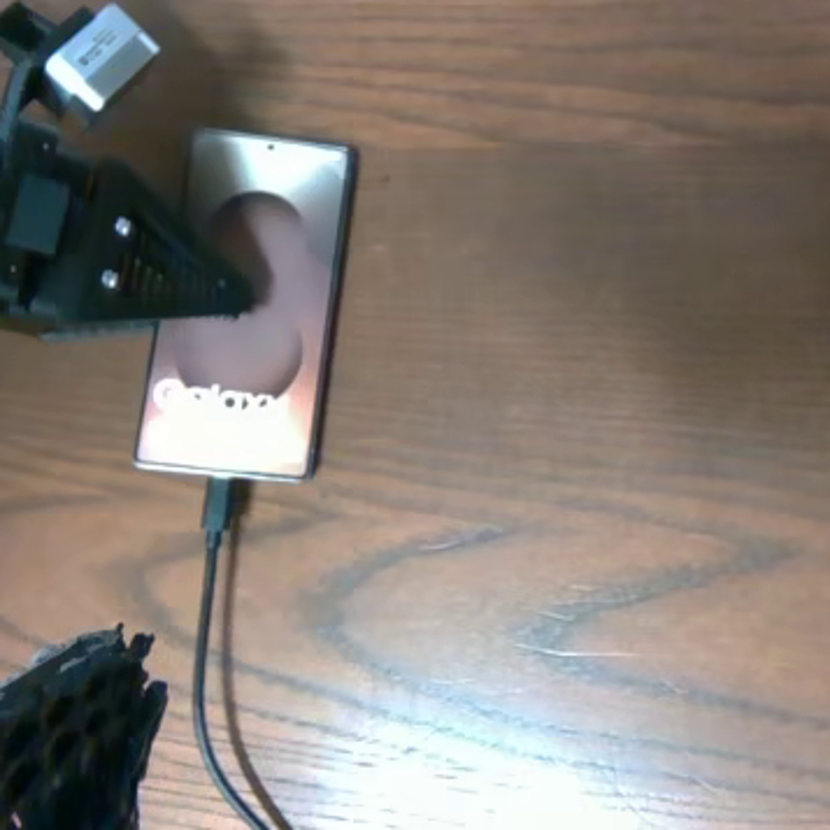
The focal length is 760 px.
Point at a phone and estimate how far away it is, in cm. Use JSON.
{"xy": [235, 373], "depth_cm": 34.6}
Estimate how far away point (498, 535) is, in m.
0.322
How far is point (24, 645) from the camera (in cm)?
34.8
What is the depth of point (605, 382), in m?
0.328
